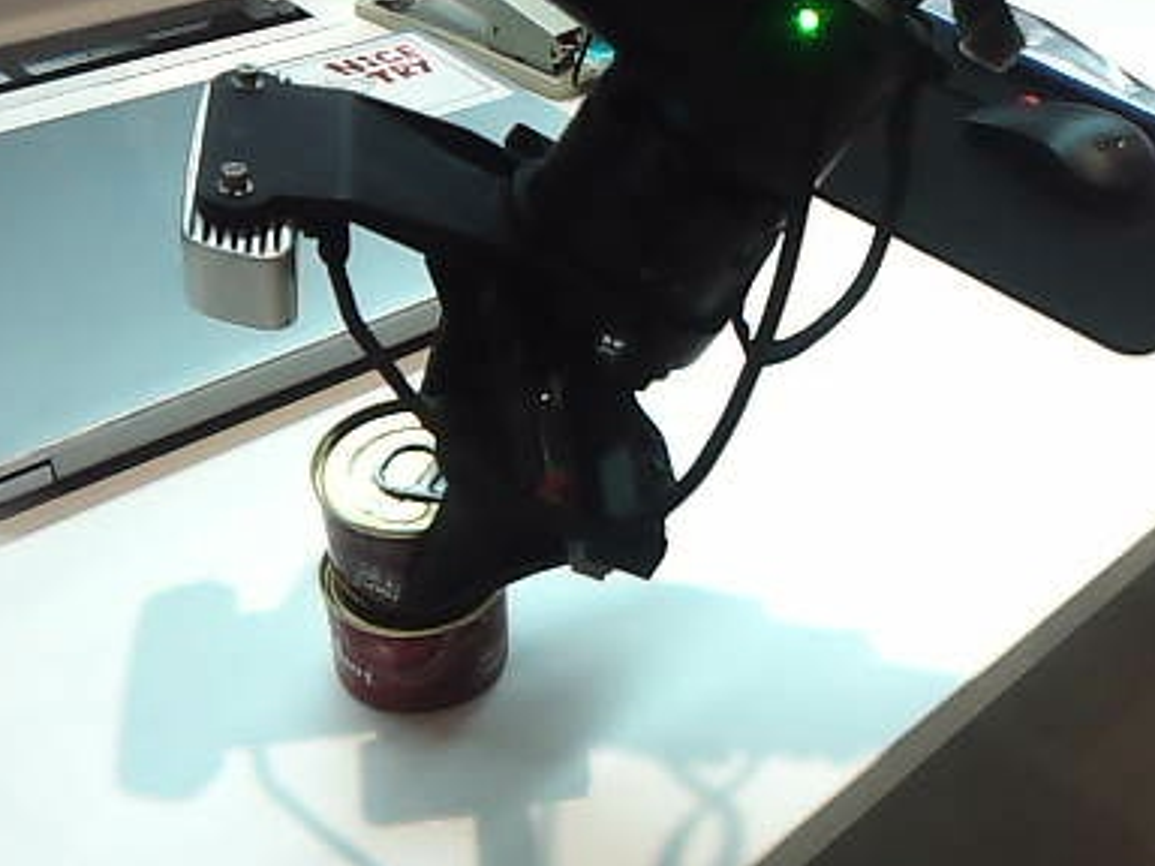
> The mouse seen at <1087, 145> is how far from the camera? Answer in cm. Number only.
68
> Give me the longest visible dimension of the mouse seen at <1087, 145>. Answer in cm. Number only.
9
